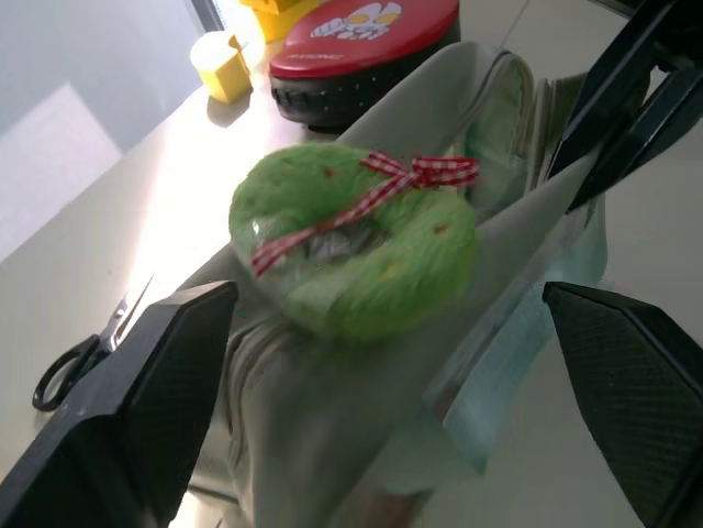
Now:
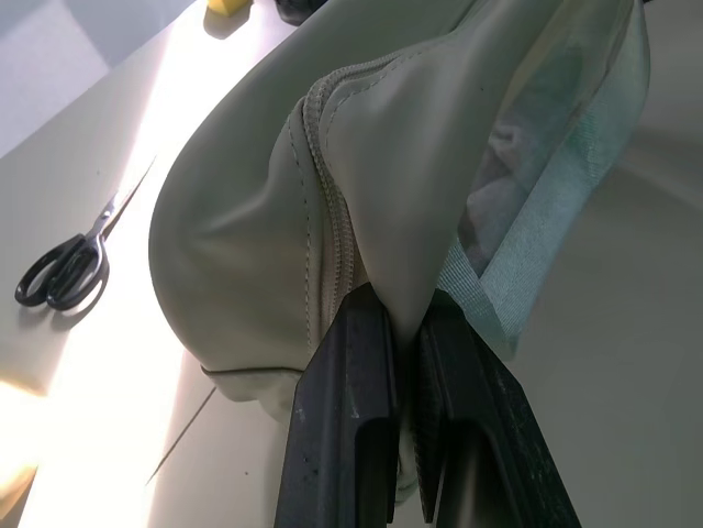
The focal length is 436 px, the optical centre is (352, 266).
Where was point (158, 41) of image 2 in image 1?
[164, 130]
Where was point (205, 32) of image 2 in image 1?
[209, 120]
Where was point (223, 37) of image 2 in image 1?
[225, 126]
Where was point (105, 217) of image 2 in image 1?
[119, 316]
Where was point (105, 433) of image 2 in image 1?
out of view
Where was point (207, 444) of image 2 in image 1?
out of view
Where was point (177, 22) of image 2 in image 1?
[181, 110]
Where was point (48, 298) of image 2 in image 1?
[65, 405]
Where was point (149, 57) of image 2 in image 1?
[156, 147]
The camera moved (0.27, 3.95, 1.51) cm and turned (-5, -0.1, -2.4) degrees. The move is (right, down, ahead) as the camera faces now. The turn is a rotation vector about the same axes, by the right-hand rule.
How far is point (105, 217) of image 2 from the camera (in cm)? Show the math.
Same point in image 1: (119, 316)
Lens distortion: small
Without the rotation = (119, 316) rotated by (5, 0.1, 2.4) degrees = (120, 268)
Parallax in y = 268 - 217 = 51 px
Pixels from centre = 268 - 266 = 2 px
Depth = (focal length · move down - pixels from centre · move ahead) / parallax = (436 · 3.95 - 2 · 1.51) / 51 = (1722.2 - 3.02) / 51 = 1719.18 / 51 = 33.7 cm
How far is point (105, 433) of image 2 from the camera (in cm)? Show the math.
Same point in image 1: out of view, so can't triangulate
Depth by eye ≈ 23.3 cm
